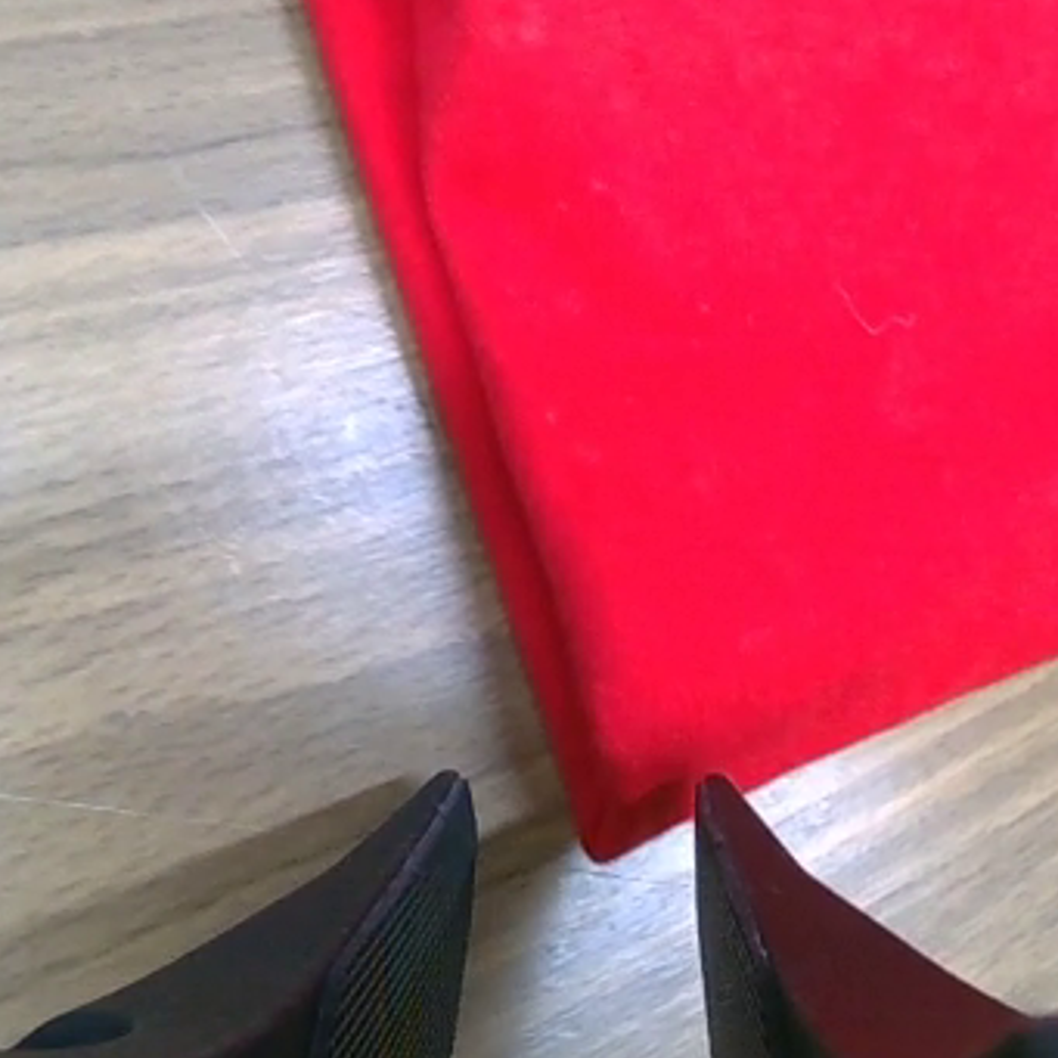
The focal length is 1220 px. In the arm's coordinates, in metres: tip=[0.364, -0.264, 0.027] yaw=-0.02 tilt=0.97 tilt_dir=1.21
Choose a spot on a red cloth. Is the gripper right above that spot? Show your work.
Red cloth: at (926, 280)
Going straight down, the gripper lands at: (545, 796)
Offset right in the picture ≈ 0.057 m
Offset up in the picture ≈ 0.072 m
Picture right, in the arm's axes = (cos(yaw), sin(yaw)) = (cos(-0.02), sin(-0.02)) = (1.000, -0.020)
Picture up, in the arm's axes = (-sin(yaw), cos(yaw)) = (0.020, 1.000)
Move = offset right × picture right + offset up × picture up = 0.057 × (1.000, -0.020) + 0.072 × (0.020, 1.000) = (0.058, 0.071) m
New position = tip + move = (0.364, -0.264) + (0.058, 0.071) = (0.422, -0.193) m
Length of the move = √(0.058² + 0.071²) = 0.092 m
Lined up (within 0.02 m)? 0.092 ≥ 0.02, so no
